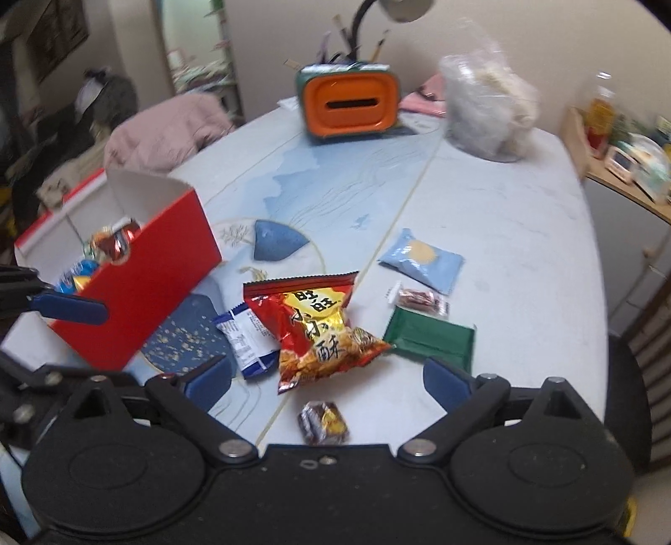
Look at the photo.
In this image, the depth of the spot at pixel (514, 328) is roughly 284 mm.
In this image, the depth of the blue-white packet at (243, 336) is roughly 285 mm.
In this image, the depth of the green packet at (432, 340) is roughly 274 mm.
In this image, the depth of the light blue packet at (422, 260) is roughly 336 mm.
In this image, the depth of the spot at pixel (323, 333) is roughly 228 mm.
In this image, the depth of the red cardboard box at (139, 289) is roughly 277 mm.
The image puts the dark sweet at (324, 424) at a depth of 219 mm.
